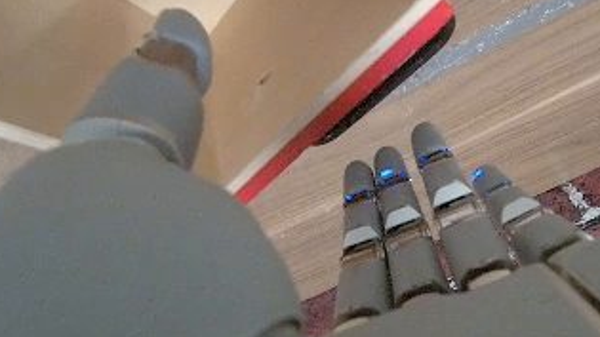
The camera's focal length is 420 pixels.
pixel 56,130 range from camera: 144 mm
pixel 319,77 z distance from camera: 153 mm
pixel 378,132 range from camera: 313 mm
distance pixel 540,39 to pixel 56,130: 282 mm
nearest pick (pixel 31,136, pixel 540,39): Pixel 31,136
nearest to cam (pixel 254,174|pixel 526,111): Pixel 254,174
